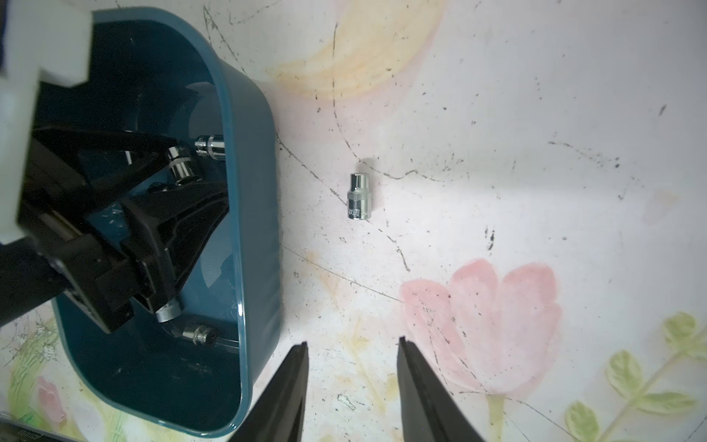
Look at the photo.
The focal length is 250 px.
> Distance from the jaw tips to the small chromed socket at (359, 194) along the approach axis? In mm, please. Roughly is fine. Answer in a sentence.
The forward offset of the small chromed socket at (359, 194) from the gripper's fingertips along the tool axis is 93 mm.
> Which direction along the image's vertical axis must the gripper shift to point at the small chromed socket at (359, 194)? Answer in a sentence.
Seen from the hand camera, aiming at the small chromed socket at (359, 194) calls for a shift up.
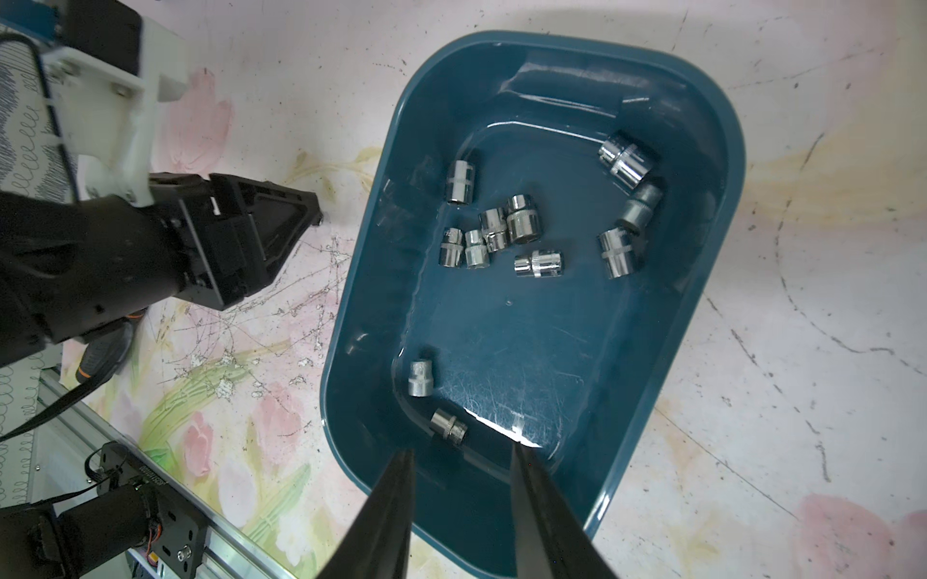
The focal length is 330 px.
> Distance from the jaw tips to the small chrome steel socket at (523, 220) along the approach axis? In mm, please. Roughly is fine. Answer in a sentence.
The forward offset of the small chrome steel socket at (523, 220) from the gripper's fingertips along the tool axis is 136 mm.
> Which direction along the image's vertical axis must the gripper shift to point at the small chrome steel socket at (523, 220)? Answer in a sentence.
Seen from the hand camera, aiming at the small chrome steel socket at (523, 220) calls for a shift up.
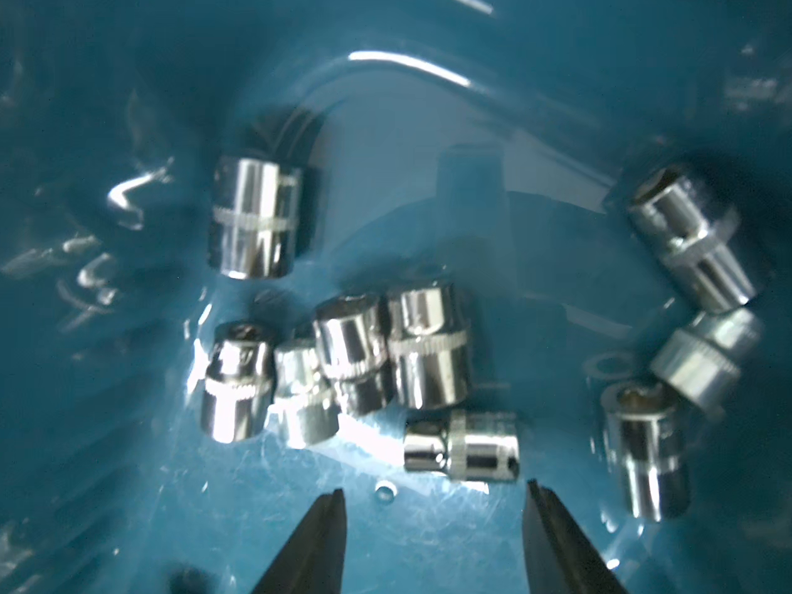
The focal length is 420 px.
> Distance from the jaw tips to the small chromed socket at (258, 187) along the approach axis? In mm, please. Roughly is fine. Answer in a sentence.
The forward offset of the small chromed socket at (258, 187) from the gripper's fingertips along the tool axis is 29 mm.
> Which direction along the image's vertical axis must the gripper shift to point at the small chromed socket at (258, 187)? Answer in a sentence.
Seen from the hand camera, aiming at the small chromed socket at (258, 187) calls for a shift up.
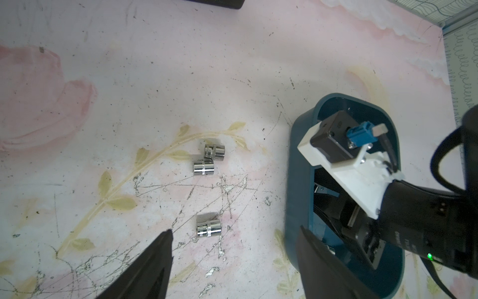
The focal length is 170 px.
> Distance from the jaw tips to the thin socket at (214, 151) along the approach axis? In mm, please. Roughly is fine. Answer in a sentence.
The forward offset of the thin socket at (214, 151) from the gripper's fingertips along the tool axis is 125 mm.
